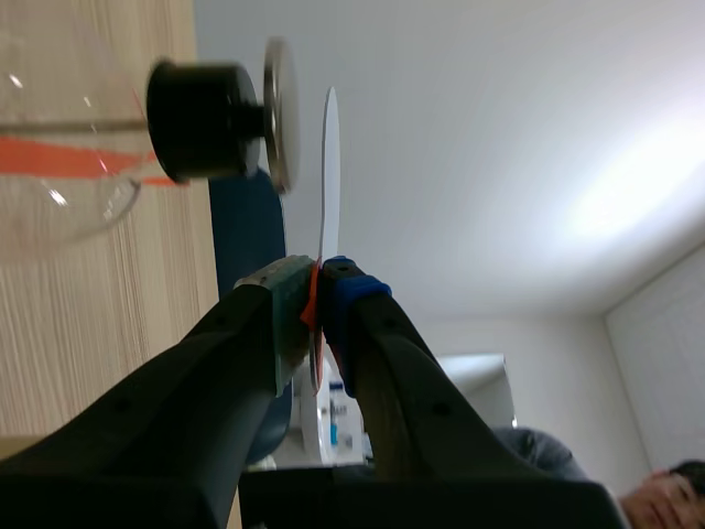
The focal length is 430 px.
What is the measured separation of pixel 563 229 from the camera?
1.905 m

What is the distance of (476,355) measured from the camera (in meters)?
2.796

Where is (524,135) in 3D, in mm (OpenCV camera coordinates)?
(531, -408, 1375)

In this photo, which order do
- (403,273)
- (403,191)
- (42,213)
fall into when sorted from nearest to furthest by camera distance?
(42,213), (403,191), (403,273)

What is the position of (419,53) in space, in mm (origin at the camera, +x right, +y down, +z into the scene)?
(153, -533, 1095)

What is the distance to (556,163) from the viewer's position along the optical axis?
1505 millimetres

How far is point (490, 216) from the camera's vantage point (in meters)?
1.788

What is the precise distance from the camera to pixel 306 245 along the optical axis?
1953 mm

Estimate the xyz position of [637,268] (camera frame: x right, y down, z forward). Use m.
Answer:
(1.470, 0.033, 2.255)

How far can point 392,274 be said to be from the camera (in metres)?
2.249

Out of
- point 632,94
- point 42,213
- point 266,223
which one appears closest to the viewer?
point 42,213

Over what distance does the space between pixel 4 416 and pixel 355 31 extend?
1052 millimetres

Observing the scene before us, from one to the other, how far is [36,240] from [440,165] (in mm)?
1385

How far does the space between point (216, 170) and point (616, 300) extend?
2.998m

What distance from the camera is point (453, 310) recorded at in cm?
271.4

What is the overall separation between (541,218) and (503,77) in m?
0.810

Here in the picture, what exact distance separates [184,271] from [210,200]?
15.0 centimetres

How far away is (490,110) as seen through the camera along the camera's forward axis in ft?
4.204

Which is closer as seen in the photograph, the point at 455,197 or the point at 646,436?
the point at 455,197

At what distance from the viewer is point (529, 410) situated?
265.6cm

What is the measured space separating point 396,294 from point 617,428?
5.184ft

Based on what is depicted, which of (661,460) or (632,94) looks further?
(661,460)

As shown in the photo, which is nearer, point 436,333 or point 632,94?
point 632,94
